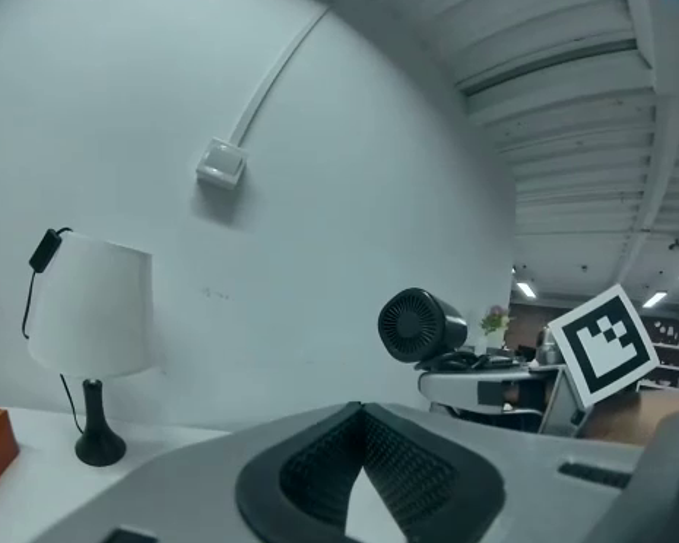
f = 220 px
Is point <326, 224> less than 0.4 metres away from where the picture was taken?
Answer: no
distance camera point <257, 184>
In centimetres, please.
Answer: 50.8 centimetres
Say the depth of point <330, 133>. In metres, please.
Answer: 0.613 metres
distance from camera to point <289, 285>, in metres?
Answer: 0.547 metres
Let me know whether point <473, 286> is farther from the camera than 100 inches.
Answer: no
